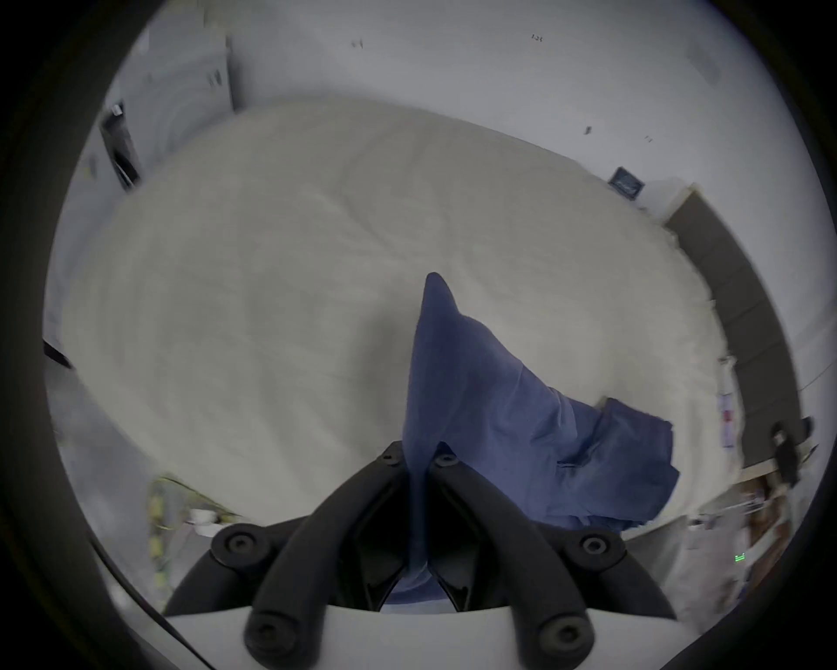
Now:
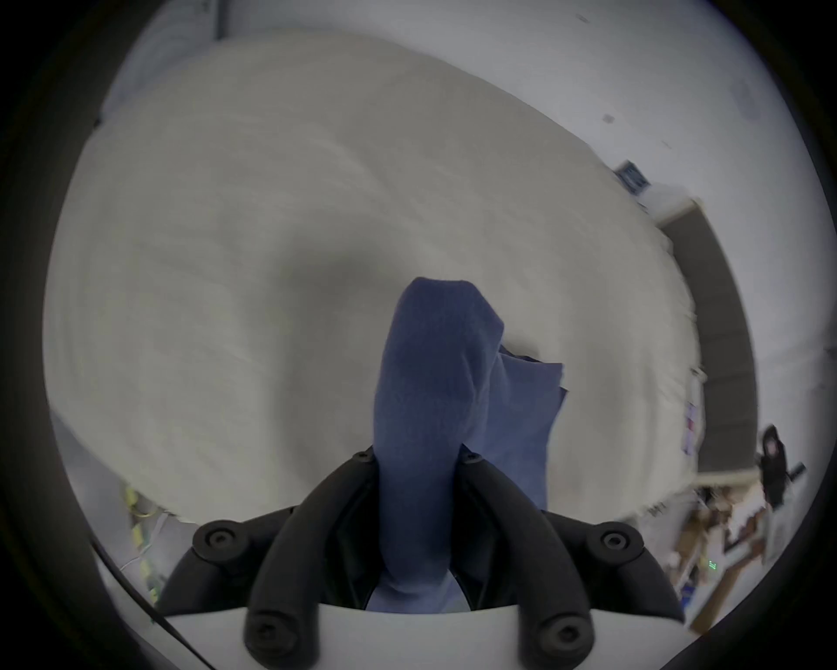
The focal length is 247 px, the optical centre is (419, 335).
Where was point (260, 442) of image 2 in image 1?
[247, 397]
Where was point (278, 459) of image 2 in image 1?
[257, 411]
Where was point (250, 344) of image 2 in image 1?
[252, 328]
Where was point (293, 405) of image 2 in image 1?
[274, 370]
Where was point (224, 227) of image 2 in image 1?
[241, 255]
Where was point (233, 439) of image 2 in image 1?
[228, 394]
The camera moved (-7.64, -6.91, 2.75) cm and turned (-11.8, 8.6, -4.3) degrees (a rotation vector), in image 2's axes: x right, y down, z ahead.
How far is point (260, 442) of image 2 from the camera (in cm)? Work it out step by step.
In image 1: (247, 397)
Lens distortion: too large to triangulate
Estimated depth ≈ 14.2 cm
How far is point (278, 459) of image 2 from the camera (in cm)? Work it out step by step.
In image 1: (257, 411)
Lens distortion: too large to triangulate
Estimated depth ≈ 14.4 cm
